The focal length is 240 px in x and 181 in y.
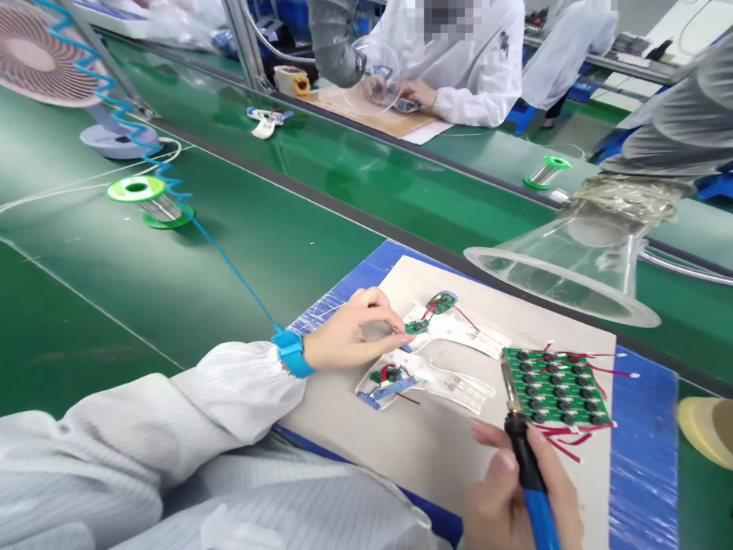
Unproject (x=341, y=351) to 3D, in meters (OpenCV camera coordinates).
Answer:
(-0.022, 0.095, 0.226)

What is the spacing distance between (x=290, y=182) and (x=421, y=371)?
50.6 cm

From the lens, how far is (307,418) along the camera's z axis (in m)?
0.266

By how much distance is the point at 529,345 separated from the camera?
319 millimetres

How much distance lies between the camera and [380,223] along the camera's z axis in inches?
17.10

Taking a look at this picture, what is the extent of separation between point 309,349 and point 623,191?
0.350m

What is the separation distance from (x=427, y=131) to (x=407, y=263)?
2.005ft

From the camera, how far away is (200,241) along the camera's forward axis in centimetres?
41.1

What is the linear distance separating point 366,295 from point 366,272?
0.354ft

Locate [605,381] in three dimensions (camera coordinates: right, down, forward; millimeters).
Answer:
(323, 191, 303)

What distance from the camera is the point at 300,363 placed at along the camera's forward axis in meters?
0.237

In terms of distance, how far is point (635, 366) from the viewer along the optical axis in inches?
12.36

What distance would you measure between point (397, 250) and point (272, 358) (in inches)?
10.34

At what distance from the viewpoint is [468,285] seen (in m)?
0.367

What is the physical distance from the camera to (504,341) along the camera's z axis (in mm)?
312

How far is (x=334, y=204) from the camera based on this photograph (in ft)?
1.453

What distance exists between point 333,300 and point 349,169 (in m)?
0.678

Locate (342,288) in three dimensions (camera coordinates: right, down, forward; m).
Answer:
(-0.034, 0.026, 0.355)
